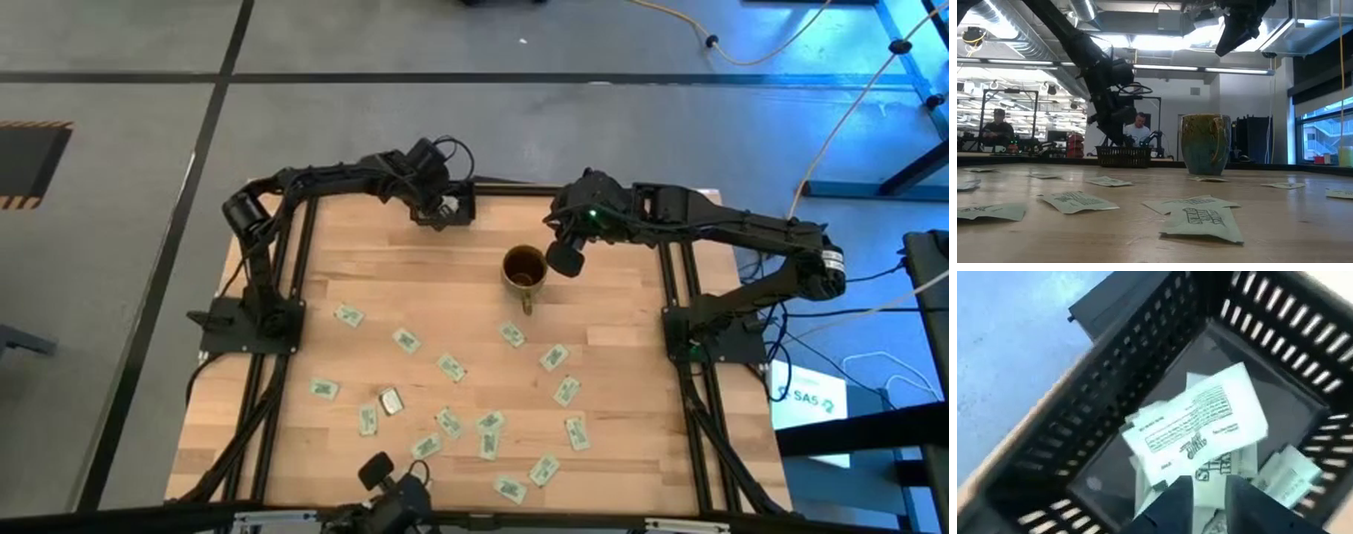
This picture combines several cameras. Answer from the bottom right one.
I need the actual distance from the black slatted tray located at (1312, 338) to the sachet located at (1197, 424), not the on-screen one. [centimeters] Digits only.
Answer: 6.7
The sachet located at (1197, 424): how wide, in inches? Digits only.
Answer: 1.3
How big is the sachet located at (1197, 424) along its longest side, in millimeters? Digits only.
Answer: 62
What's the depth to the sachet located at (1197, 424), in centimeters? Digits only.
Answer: 14.3
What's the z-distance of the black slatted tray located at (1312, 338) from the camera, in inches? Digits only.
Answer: 5.6
